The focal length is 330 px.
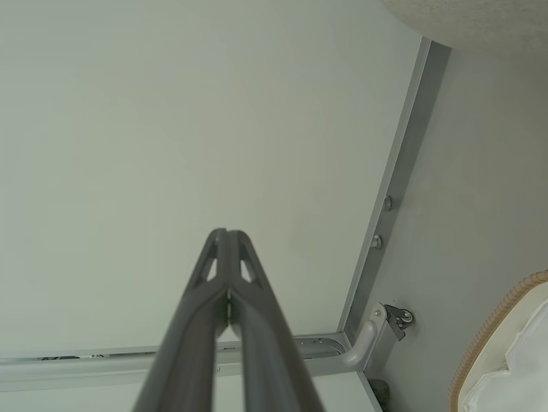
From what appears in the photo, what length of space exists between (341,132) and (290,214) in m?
0.20

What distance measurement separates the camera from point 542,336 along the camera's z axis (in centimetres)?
40.8

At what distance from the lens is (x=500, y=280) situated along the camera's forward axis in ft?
1.89

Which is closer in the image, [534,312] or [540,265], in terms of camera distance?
[534,312]

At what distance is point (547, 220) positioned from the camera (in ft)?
1.65

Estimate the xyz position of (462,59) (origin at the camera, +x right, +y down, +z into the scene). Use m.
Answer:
(0.330, -0.259, 0.634)

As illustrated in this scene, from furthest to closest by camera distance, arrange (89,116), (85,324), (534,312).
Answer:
(85,324) > (89,116) > (534,312)

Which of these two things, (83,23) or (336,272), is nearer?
(83,23)

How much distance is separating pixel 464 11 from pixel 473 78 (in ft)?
1.45

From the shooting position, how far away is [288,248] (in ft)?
2.56

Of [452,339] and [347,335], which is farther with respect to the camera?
[347,335]

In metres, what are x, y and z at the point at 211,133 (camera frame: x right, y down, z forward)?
(-0.116, -0.136, 0.609)

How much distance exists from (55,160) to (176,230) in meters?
0.28

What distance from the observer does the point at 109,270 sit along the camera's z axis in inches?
27.18

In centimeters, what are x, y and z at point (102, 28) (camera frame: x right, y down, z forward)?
(-27.2, -28.5, 48.5)

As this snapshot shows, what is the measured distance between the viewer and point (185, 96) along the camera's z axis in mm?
566

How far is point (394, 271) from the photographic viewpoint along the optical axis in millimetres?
837

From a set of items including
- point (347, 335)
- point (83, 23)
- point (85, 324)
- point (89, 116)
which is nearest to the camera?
point (83, 23)

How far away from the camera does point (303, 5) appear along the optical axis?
0.55m

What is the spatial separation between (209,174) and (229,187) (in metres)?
0.05

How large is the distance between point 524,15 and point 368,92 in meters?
0.46

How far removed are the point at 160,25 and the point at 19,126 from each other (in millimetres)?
305

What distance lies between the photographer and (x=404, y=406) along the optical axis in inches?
31.62
